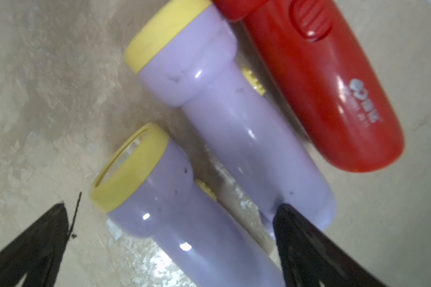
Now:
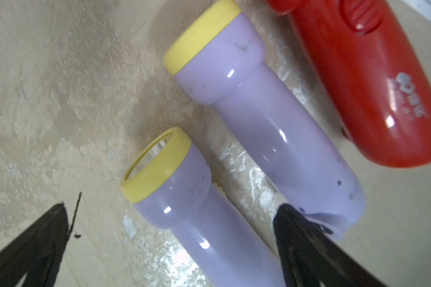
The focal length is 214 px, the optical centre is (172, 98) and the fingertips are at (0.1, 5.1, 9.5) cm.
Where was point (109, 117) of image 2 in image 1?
[87, 105]
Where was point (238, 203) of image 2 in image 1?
[225, 203]
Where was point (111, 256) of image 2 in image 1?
[94, 262]
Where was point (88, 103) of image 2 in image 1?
[62, 90]
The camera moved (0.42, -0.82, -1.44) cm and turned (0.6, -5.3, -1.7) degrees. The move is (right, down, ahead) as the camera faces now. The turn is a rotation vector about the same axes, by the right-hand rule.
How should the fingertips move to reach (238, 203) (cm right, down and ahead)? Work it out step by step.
Match in image 1: (225, 203)
Lens distortion: small
With the camera's turn undone = (225, 203) rotated by (-0.6, 5.3, 1.7) degrees = (244, 211)
Disparity in y = 211 − 203 = 8 px, too small to triangulate
Depth by eye ≈ 14.4 cm
Right of the camera ≈ 4.5 cm
Down from the camera ≈ 6.6 cm
Offset = (right, down, depth) − fingertips = (4.5, 6.6, 14.4) − (0.1, 5.1, 9.5) = (4.4, 1.5, 4.9) cm
Between the fingers? no
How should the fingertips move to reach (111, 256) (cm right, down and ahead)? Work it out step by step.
Match in image 1: (94, 262)
Lens distortion: small
With the camera's turn undone = (94, 262) rotated by (-0.6, 5.3, 1.7) degrees = (111, 259)
Disparity in y = 259 − 256 = 3 px, too small to triangulate
Depth by eye ≈ 16.2 cm
Right of the camera ≈ -4.6 cm
Down from the camera ≈ 11.2 cm
Offset = (right, down, depth) − fingertips = (-4.6, 11.2, 16.2) − (0.1, 5.1, 9.5) = (-4.7, 6.1, 6.7) cm
Between the fingers? no
